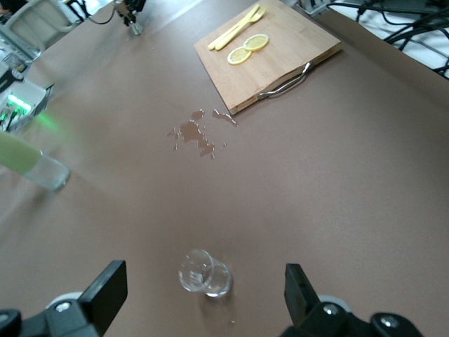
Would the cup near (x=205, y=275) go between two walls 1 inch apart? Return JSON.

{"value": false}

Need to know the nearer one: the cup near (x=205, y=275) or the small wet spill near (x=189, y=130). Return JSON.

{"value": "cup"}

